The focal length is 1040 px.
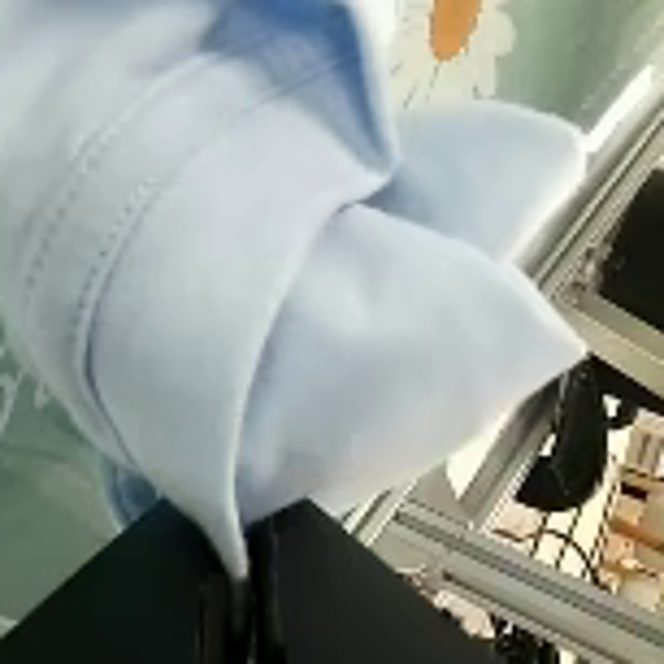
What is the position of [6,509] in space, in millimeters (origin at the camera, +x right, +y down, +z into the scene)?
(-72, 39, 225)

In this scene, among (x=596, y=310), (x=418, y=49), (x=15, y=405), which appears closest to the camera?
(x=15, y=405)

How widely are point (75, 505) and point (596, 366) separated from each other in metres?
0.419

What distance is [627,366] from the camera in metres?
0.537

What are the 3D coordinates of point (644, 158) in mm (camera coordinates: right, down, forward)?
(178, -99, 611)

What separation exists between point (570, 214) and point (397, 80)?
26.2 centimetres

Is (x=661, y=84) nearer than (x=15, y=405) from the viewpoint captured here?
No

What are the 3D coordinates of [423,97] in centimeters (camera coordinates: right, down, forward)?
(2.9, -7.6, 34.3)

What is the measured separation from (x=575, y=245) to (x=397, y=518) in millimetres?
199

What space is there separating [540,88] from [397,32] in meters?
0.148

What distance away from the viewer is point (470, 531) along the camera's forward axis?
1.393 ft

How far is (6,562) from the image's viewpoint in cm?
23.2

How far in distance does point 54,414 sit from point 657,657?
0.828ft

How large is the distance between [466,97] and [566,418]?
0.940ft

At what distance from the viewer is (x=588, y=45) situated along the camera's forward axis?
1.573 ft

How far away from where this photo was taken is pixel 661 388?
531mm

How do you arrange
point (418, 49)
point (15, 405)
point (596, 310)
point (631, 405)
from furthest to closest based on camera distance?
point (631, 405)
point (596, 310)
point (418, 49)
point (15, 405)

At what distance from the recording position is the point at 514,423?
62.0 cm

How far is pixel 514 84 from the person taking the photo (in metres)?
0.413

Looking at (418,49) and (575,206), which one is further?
(575,206)

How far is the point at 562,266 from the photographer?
0.545m

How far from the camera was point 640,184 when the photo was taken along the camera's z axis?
60.0 centimetres
